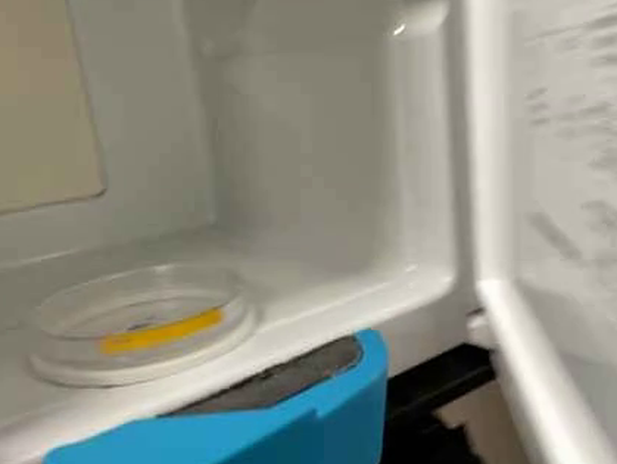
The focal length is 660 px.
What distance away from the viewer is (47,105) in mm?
403

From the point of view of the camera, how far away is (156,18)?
1.365 ft

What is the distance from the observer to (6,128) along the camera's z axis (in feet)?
1.302

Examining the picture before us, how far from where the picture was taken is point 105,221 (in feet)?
1.420

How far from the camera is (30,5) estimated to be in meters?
0.385

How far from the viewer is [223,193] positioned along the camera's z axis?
1.462 feet

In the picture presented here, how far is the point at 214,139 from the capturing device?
43.7 cm

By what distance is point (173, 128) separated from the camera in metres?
0.435
